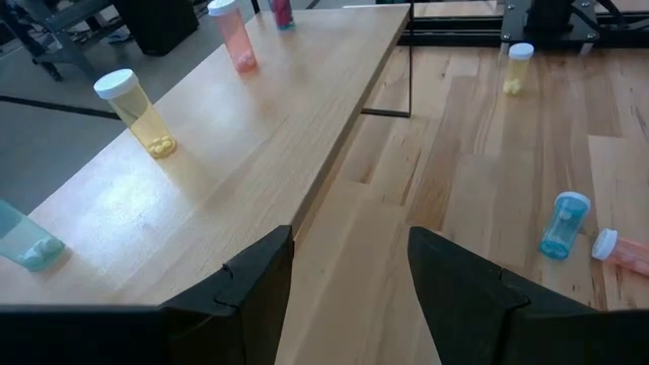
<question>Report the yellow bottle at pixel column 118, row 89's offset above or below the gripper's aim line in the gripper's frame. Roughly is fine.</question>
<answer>0.04 meters up</answer>
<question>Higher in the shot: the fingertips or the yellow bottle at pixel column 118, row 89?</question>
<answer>the yellow bottle at pixel column 118, row 89</answer>
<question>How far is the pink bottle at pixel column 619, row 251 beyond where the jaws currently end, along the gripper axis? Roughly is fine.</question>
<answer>0.14 meters</answer>
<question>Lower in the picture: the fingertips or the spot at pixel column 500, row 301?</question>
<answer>the spot at pixel column 500, row 301</answer>
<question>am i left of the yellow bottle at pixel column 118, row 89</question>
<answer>no</answer>
